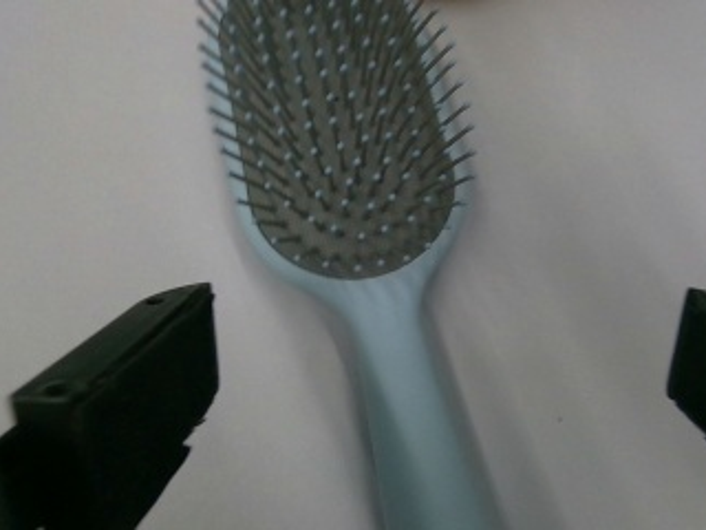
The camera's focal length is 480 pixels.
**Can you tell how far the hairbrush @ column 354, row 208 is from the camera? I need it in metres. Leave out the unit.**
0.138

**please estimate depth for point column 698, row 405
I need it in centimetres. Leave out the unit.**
7.7

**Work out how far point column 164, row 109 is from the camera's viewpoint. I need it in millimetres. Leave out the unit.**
168

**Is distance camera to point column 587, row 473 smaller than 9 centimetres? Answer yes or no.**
no

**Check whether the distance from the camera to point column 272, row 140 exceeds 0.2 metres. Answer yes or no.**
no

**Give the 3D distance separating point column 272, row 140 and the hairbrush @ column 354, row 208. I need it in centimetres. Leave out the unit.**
3.1

